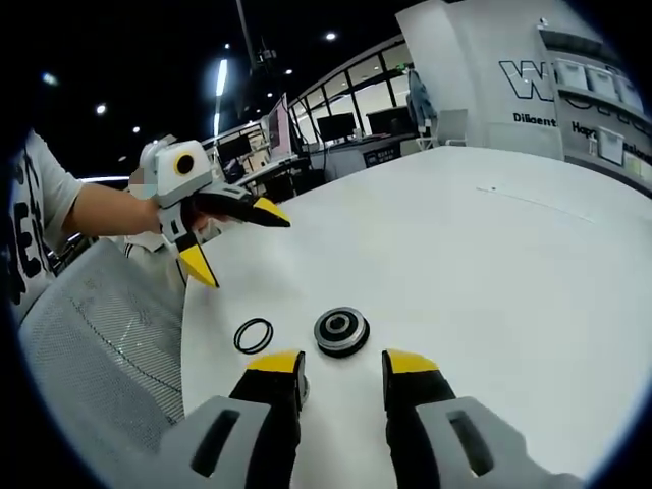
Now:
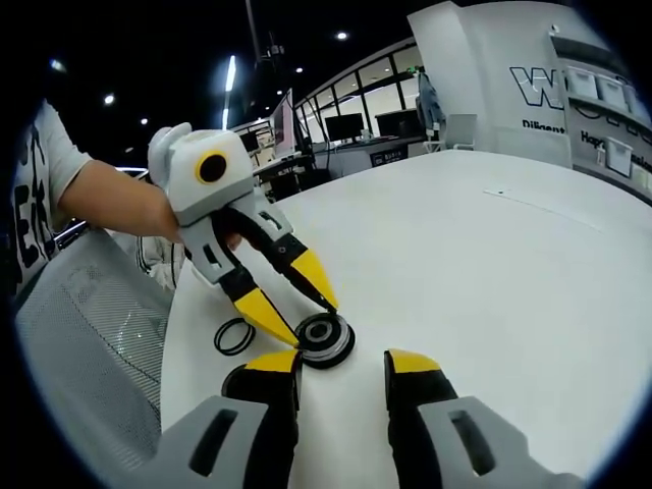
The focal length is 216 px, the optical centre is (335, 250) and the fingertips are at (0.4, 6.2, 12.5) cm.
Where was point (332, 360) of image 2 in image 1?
[348, 350]
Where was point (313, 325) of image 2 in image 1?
[332, 318]
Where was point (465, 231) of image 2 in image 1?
[461, 228]
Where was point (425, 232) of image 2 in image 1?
[423, 230]
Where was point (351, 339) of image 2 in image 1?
[366, 332]
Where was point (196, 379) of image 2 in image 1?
[218, 378]
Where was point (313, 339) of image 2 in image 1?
[332, 331]
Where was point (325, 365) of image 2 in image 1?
[341, 354]
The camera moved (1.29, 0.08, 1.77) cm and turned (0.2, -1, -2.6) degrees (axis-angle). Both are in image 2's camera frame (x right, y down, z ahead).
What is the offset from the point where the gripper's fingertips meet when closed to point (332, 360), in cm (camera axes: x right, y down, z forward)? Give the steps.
Same point in image 1: (348, 350)
Lens distortion: too large to triangulate
Depth ≈ 13.0 cm
Right of the camera ≈ -0.2 cm
Down from the camera ≈ 7.3 cm
Offset = (right, down, depth) - fingertips = (-0.2, 7.3, 13.0) - (0.4, 6.2, 12.5) = (-0.6, 1.1, 0.5) cm
Would closing now pinch that exact spot? maybe
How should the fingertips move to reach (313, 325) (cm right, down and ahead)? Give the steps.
Same point in image 1: (332, 318)
Lens distortion: small
With the camera's turn undone = (332, 318) rotated by (-0.2, 1, 2.6) degrees = (333, 319)
Disparity in x = 333 - 313 = 20 px
Pixels from centre = 333 - 335 = -2 px
Depth = (focal length * move right - pixels from centre * move ahead) / disparity = (216 * 1.29 - (-2) * 1.77) / 20 = (278.64 - (-3.54)) / 20 = 282.18 / 20 = 14.1 cm
Right of the camera ≈ -1.5 cm
Down from the camera ≈ 5.2 cm
Offset = (right, down, depth) - fingertips = (-1.5, 5.2, 14.1) - (0.4, 6.2, 12.5) = (-1.9, -1.0, 1.6) cm
Would closing now pinch that exact spot? no
